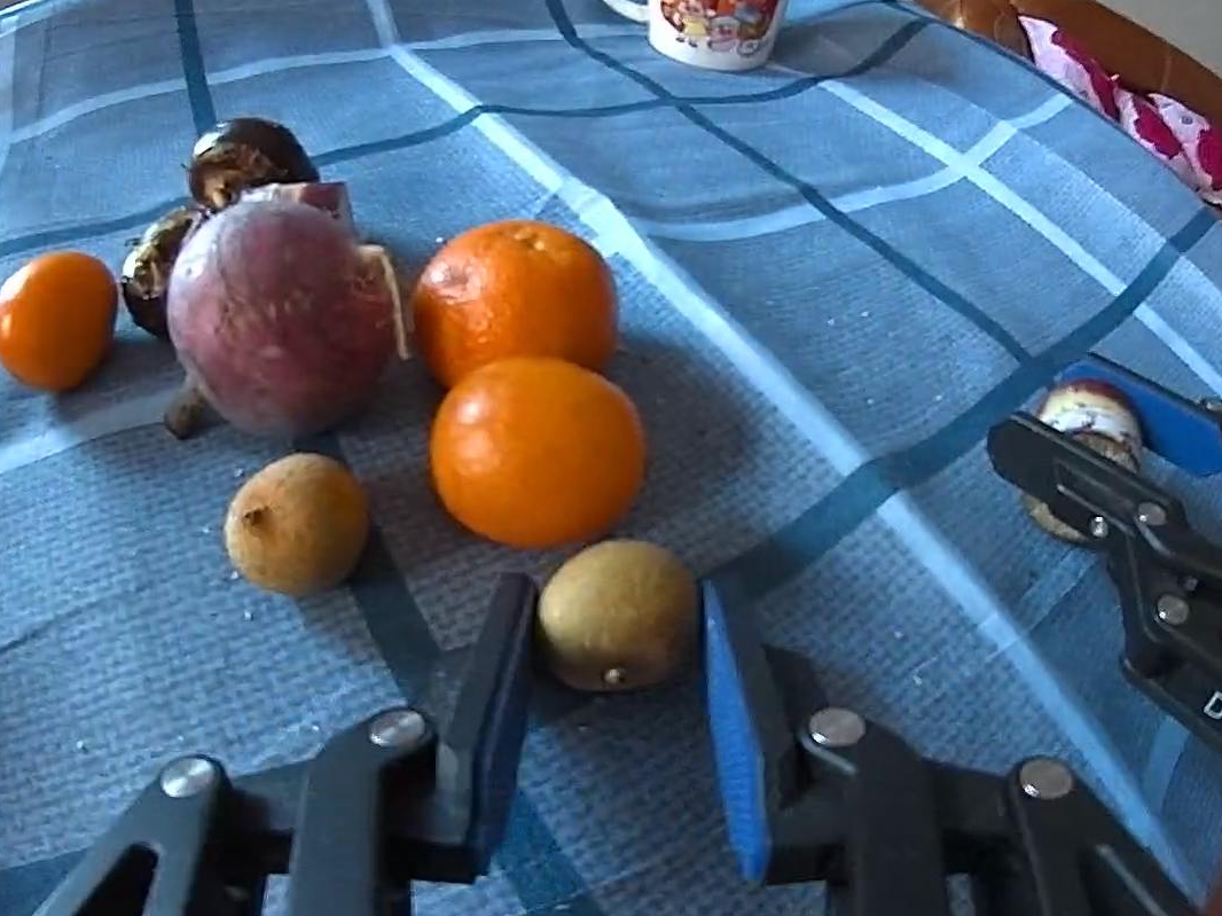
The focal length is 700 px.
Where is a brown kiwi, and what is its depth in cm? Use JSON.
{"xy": [618, 615], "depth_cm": 10.5}
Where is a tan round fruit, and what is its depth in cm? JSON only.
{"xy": [297, 523], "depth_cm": 11.0}
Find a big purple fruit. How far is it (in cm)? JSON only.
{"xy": [280, 319], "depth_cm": 11.7}
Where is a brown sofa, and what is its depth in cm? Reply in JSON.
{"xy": [1132, 70], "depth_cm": 193.4}
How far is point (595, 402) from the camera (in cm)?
12.8
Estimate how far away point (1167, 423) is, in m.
0.15
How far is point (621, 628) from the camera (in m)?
0.10
